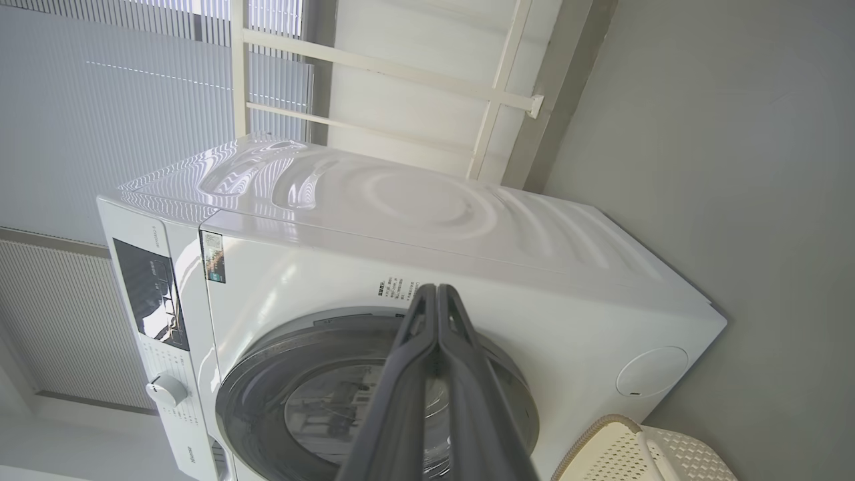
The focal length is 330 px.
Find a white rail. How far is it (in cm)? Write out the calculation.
Location: (491, 92)
Opposite edges: (233, 89), (505, 89)
Apparent size = 505 - 233 = 272 px
Physical size: about 83.1 cm
Depth = focal length * physical size / apparent size = 330 * 83.1 / 272 = 100.8 cm
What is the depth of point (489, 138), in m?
1.074
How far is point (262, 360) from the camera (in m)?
0.380
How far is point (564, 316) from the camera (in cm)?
39.1
